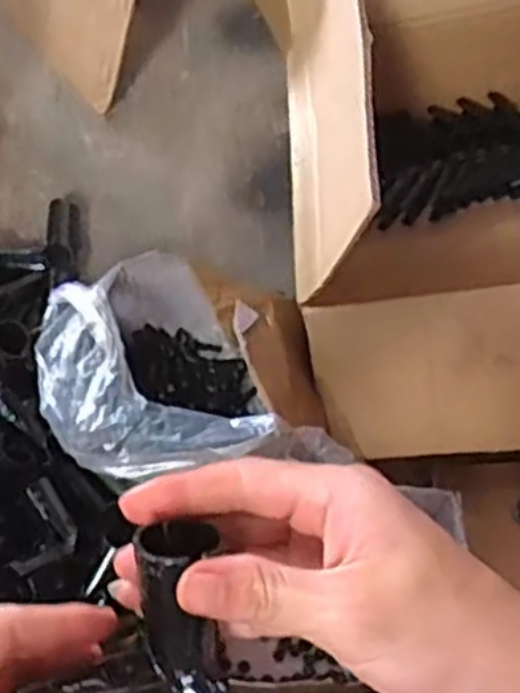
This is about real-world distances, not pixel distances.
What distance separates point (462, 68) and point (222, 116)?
0.256 m

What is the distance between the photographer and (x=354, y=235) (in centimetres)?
62.5

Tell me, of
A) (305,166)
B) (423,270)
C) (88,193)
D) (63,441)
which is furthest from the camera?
(88,193)

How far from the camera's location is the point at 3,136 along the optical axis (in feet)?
3.165

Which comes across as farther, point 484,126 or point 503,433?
point 484,126

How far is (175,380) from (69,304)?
11.8cm

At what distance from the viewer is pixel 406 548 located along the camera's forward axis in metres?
0.292

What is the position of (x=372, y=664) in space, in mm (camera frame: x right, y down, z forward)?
(38, 108, 288)

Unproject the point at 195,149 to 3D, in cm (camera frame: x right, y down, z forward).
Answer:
(-6.8, -20.5, 94.6)

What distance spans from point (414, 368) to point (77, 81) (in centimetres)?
53.3

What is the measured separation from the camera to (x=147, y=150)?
3.084 feet

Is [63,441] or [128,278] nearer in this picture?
[63,441]

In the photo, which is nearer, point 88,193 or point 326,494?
point 326,494

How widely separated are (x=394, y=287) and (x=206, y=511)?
0.550m

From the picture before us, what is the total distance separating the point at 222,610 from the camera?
291mm

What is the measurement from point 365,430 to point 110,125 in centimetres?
46.5

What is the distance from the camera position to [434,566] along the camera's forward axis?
290 millimetres

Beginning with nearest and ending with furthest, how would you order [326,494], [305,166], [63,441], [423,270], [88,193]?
1. [326,494]
2. [63,441]
3. [305,166]
4. [423,270]
5. [88,193]

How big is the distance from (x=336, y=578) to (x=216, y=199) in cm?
67.2

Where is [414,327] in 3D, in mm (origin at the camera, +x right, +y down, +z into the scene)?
(120, -14, 686)

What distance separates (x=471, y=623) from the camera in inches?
11.23

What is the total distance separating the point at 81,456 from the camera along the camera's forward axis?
67.1 cm

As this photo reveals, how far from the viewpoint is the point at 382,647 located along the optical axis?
0.937 feet
